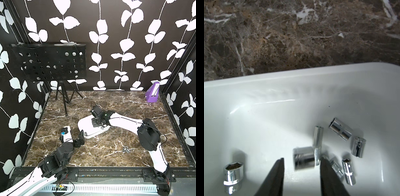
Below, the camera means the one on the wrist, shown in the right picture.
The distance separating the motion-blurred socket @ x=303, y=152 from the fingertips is 6 cm.
